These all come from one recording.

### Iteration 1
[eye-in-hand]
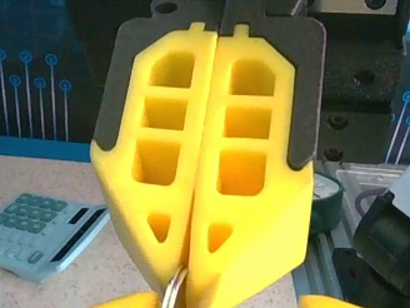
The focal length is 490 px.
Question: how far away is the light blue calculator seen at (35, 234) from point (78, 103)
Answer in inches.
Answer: 9.9 in

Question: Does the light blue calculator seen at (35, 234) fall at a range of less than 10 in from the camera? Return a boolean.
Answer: False

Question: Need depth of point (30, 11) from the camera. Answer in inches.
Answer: 26.3 in


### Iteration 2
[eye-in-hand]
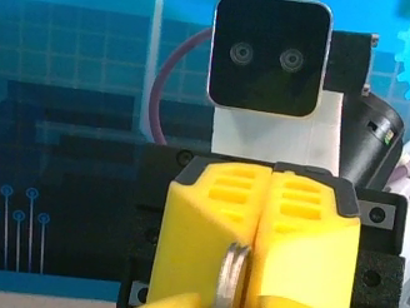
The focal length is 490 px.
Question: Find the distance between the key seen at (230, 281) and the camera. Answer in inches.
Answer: 3.7 in

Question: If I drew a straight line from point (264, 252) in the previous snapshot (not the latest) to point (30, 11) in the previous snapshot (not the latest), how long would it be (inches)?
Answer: 25.8 in

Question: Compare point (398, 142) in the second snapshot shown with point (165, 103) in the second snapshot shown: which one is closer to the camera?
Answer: Point (398, 142) in the second snapshot shown

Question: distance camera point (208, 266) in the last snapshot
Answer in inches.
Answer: 4.1 in

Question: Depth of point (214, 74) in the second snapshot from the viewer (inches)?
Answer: 7.1 in

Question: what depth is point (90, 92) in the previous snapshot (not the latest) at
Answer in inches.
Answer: 28.8 in

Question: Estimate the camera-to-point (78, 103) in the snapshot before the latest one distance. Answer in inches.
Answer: 29.2 in

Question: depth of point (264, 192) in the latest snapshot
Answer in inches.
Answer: 5.2 in

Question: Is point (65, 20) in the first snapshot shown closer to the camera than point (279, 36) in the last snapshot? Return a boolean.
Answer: False

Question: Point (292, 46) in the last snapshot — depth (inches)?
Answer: 6.8 in

